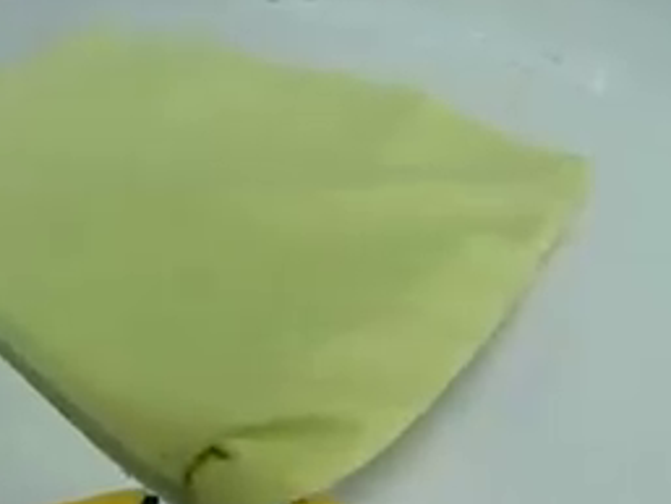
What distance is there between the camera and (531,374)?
0.530ft

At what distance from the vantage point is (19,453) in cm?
13.1

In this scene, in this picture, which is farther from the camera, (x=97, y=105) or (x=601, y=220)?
(x=97, y=105)

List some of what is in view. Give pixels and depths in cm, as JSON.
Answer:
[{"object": "garment", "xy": [210, 249], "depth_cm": 18.9}]

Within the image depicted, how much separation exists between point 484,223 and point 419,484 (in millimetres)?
102

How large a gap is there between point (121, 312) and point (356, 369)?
7.7 centimetres

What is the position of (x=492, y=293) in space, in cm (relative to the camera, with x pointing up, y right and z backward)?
(-1.3, 5.2, -17.6)

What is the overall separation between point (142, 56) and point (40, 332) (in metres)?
0.239

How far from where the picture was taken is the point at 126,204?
211mm

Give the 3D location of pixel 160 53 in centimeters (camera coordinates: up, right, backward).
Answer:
(13.3, -11.2, -33.9)

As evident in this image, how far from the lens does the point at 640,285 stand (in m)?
0.190

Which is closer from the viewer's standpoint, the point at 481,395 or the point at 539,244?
the point at 481,395

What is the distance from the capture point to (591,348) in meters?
0.169

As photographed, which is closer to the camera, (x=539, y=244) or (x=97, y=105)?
(x=539, y=244)

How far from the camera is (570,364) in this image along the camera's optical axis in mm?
164

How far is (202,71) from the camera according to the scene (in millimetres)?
311

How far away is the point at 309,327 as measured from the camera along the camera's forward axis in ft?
0.526
